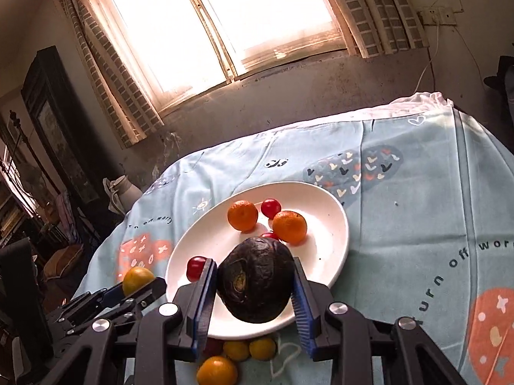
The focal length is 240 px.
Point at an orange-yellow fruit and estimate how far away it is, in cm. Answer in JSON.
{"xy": [241, 212], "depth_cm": 34.3}
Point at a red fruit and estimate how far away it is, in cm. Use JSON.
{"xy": [271, 207], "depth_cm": 34.6}
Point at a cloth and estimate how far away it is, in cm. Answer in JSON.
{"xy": [455, 238], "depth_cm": 18.3}
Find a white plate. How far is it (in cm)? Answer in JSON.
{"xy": [211, 238], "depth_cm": 37.7}
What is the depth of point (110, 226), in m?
1.640
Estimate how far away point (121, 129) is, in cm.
103.4
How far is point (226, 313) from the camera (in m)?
0.258
